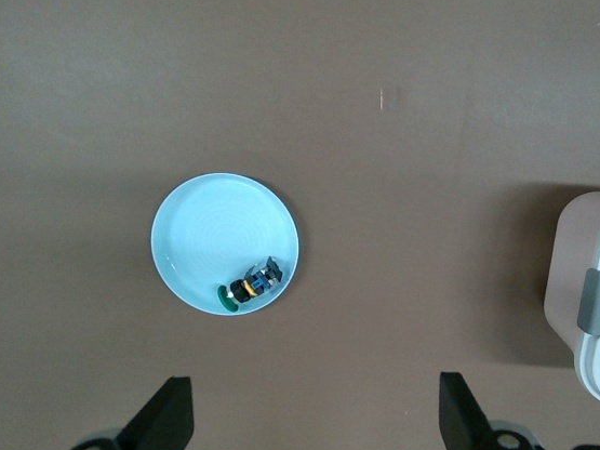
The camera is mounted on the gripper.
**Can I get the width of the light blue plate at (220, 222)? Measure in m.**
0.186 m.

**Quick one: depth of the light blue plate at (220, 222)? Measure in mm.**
538 mm.

